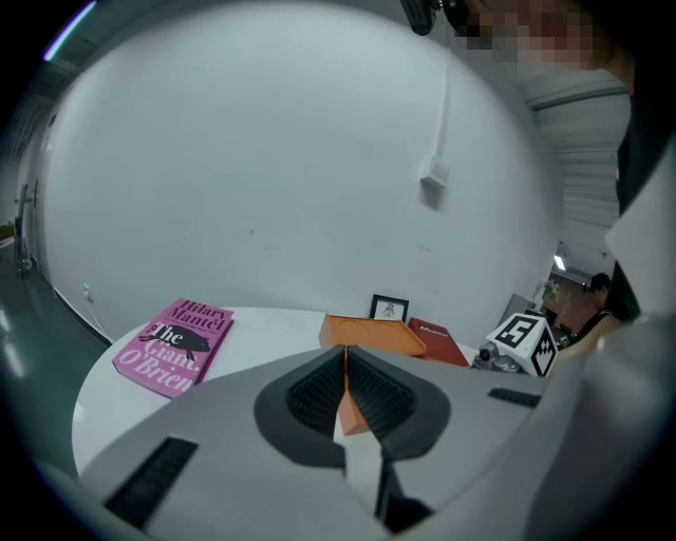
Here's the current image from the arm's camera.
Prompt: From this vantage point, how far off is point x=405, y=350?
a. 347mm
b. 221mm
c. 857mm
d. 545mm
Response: a

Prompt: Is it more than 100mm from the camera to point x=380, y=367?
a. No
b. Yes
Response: a

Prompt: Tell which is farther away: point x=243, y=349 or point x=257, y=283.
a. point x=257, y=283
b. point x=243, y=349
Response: a

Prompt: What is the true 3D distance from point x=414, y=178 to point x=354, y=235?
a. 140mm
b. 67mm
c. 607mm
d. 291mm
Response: d

